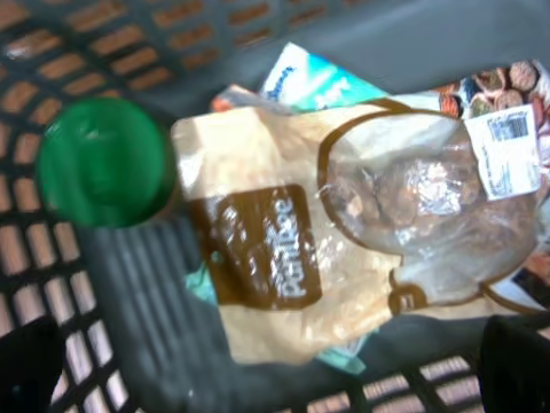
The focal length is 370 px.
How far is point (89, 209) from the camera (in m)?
0.185
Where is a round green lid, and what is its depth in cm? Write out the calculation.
Position in the image: (105, 170)
Opposite edges: (38, 161), (173, 161)
Apparent span = 173 - 38 = 135 px
True span ≈ 6.8 cm
Distance from the camera = focal length * true span / apparent span = 370 * 6.8 / 135 = 18.6 cm
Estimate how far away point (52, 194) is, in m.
0.186
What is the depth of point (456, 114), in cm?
21.0
